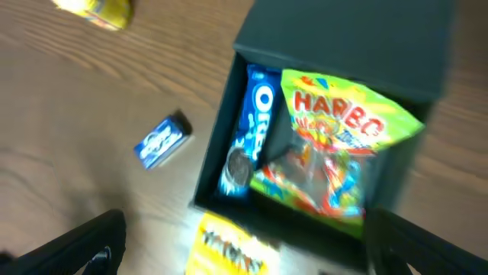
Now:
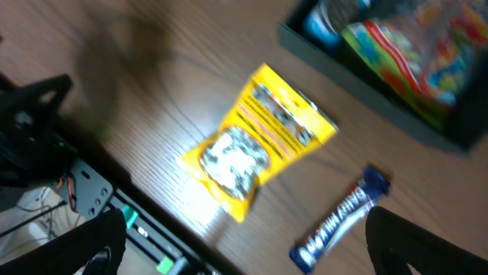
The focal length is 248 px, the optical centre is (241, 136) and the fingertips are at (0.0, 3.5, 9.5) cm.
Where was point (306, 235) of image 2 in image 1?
out of view
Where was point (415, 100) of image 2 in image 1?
[331, 219]
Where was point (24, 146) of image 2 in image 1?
out of view
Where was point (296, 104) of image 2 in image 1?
[240, 239]
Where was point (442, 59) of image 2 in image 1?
[336, 182]
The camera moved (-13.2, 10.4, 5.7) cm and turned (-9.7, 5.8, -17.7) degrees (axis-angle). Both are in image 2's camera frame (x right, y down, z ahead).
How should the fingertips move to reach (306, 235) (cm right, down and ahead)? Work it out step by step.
Match in image 1: out of view, so can't triangulate
Depth ≈ 31.9 cm
Right of the camera = (x - centre x) · depth / focal length = (306 - 241) · 31.9 / 248 = 8.4 cm
Down from the camera = (y - centre y) · depth / focal length = (235 - 136) · 31.9 / 248 = 12.7 cm
Offset = (right, down, depth) - fingertips = (8.4, 12.7, 31.9) - (0.0, 3.5, 9.5) = (8.4, 9.2, 22.4) cm
Would closing now pinch that exact spot? no
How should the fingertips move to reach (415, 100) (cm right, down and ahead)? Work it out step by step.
Match in image 1: (331, 219)
Lens distortion: small
Corrected for the turn = (331, 219) rotated by (9.7, -5.8, 17.7) degrees = (279, 191)
Parallax in x = 279 - 415 = -136 px
Pixels from centre = 279 - 241 = 38 px
Depth = (focal length · move right - pixels from centre · move ahead) / parallax = (248 · (-13.2) - 38 · 5.7) / (-136) = (-3273.6 - 216.6) / (-136) = -3490.2 / (-136) = 25.7 cm
Right of the camera ≈ 18.3 cm
Down from the camera ≈ -3.8 cm
Offset = (right, down, depth) - fingertips = (18.3, -3.8, 25.7) - (0.0, 3.5, 9.5) = (18.3, -7.3, 16.2) cm
Would closing now pinch that exact spot? no
